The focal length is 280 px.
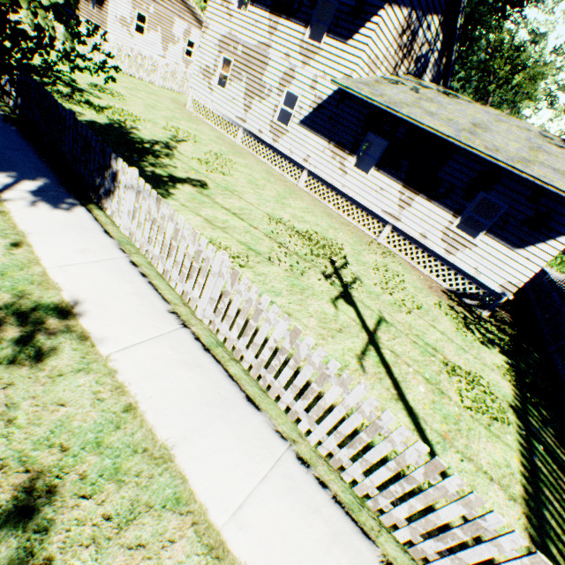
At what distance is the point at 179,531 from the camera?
2.47m

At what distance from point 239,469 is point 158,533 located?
89 cm

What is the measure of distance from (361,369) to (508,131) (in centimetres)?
1226

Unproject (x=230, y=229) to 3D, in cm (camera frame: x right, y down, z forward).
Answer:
(-139, -141, 761)

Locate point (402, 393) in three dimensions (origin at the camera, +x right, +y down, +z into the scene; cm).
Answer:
(226, 210, 534)

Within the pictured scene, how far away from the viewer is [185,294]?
4.68m

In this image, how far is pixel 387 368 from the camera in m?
5.76

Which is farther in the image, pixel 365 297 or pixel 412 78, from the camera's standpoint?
pixel 412 78

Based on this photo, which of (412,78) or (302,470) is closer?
(302,470)

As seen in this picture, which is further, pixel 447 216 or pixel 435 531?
pixel 447 216

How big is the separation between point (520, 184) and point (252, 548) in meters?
12.3

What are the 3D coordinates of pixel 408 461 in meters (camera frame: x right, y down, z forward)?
(1.31, 1.86, 2.94)

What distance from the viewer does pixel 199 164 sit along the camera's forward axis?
10.6m

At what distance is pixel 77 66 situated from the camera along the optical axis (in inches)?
157

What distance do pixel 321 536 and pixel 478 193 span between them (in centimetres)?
1153

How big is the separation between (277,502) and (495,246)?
11.3 meters

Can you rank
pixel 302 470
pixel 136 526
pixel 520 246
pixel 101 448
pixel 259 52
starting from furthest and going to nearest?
pixel 259 52 > pixel 520 246 > pixel 302 470 > pixel 101 448 > pixel 136 526

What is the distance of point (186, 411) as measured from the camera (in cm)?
330

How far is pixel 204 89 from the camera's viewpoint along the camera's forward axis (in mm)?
16875

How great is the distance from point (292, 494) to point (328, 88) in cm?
1465

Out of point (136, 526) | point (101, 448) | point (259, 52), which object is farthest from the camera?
point (259, 52)

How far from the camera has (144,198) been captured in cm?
480

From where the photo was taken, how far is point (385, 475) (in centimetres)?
314
